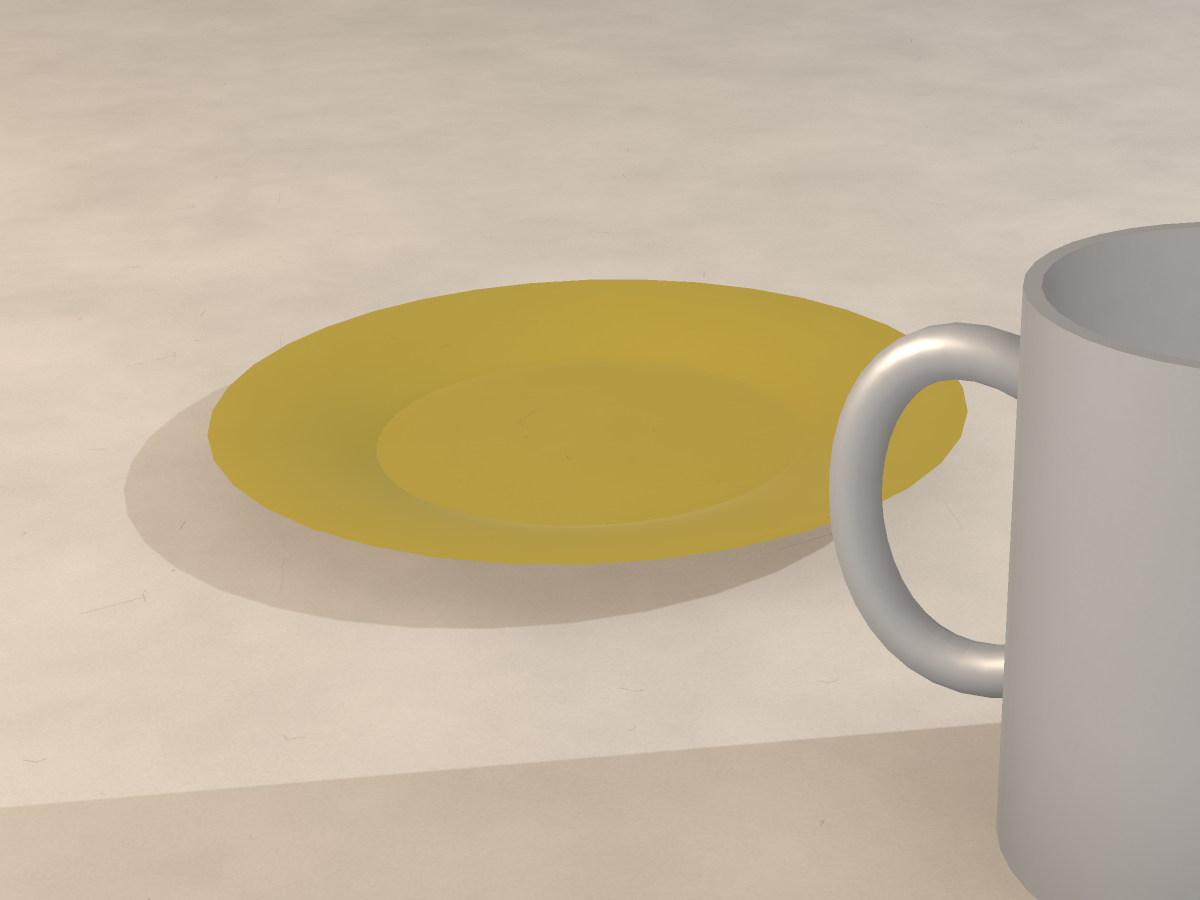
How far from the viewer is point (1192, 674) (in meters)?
0.324

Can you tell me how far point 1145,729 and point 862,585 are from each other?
0.070m

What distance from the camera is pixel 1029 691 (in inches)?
13.87

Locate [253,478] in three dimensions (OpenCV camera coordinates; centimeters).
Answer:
(-8.3, 0.7, 50.5)

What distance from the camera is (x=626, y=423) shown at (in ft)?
1.823

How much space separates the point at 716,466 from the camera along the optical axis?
0.527 meters

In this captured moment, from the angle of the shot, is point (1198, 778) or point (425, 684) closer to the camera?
point (1198, 778)

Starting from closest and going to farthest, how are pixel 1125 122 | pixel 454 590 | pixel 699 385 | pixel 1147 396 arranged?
pixel 1147 396, pixel 454 590, pixel 699 385, pixel 1125 122

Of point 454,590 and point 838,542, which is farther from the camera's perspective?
point 454,590

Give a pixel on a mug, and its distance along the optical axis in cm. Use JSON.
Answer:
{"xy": [1071, 560], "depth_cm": 33.3}

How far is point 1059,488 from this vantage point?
332 millimetres

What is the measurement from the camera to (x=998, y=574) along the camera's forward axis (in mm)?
476

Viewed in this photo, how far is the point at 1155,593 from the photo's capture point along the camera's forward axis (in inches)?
12.69

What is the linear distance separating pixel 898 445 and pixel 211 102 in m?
0.499

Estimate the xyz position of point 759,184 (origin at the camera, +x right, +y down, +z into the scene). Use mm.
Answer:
(59, -98, 776)

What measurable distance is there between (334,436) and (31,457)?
84 mm

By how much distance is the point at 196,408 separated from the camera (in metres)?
0.586

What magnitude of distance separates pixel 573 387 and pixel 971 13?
0.541m
